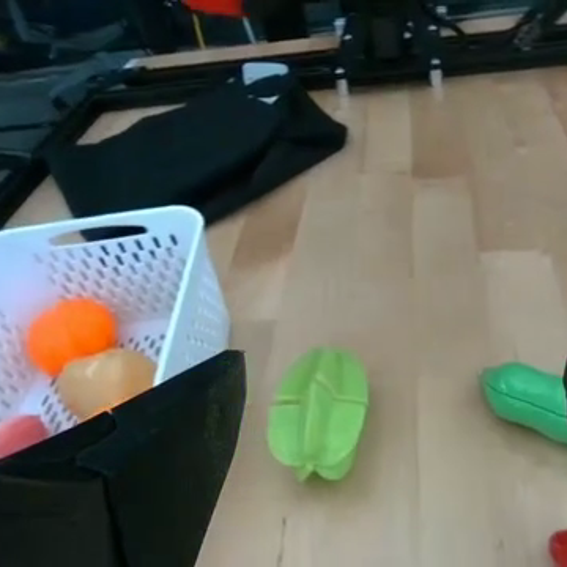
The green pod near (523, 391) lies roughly 0.167 m from the fingertips.
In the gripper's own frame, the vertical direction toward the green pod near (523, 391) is down.
